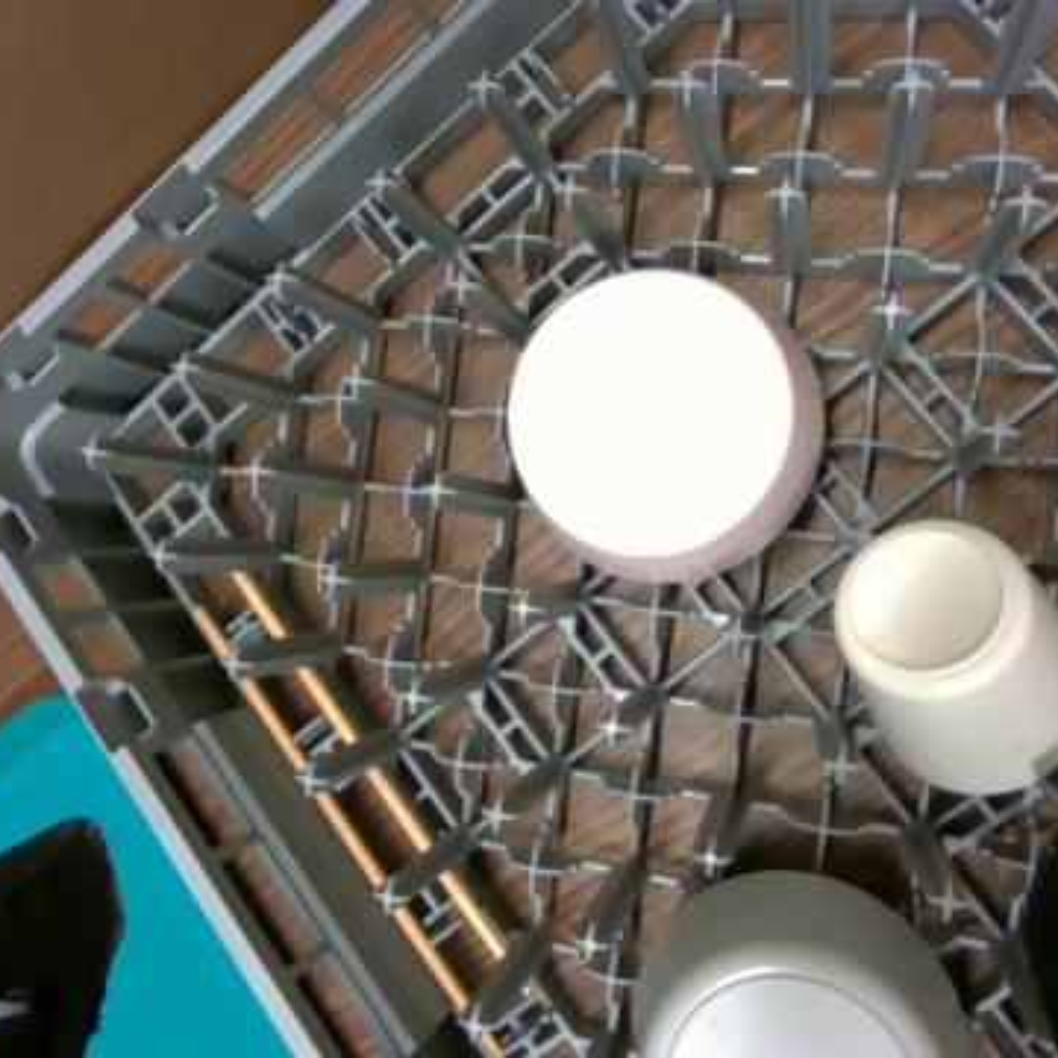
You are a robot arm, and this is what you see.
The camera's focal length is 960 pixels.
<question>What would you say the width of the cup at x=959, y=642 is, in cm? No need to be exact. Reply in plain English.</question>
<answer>A gripper closing on the cup at x=959, y=642 needs an opening of about 6 cm.</answer>
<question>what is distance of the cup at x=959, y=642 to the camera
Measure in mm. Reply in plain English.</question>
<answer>From the viewpoint of this photo, the cup at x=959, y=642 is 271 mm away.</answer>
